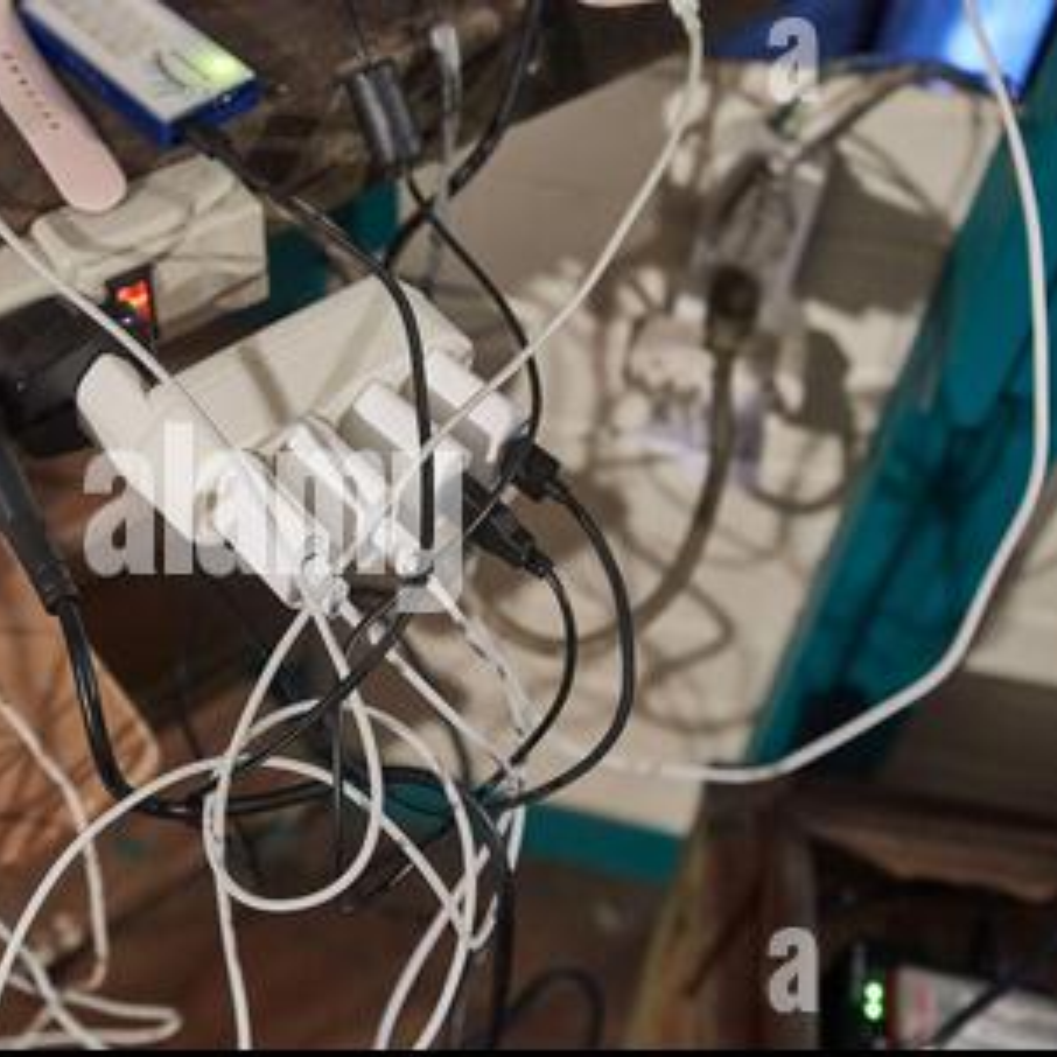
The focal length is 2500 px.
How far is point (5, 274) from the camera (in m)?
0.918
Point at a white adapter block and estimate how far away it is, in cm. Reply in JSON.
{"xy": [274, 379], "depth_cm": 91.7}
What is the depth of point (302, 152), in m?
0.953
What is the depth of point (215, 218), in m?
0.929
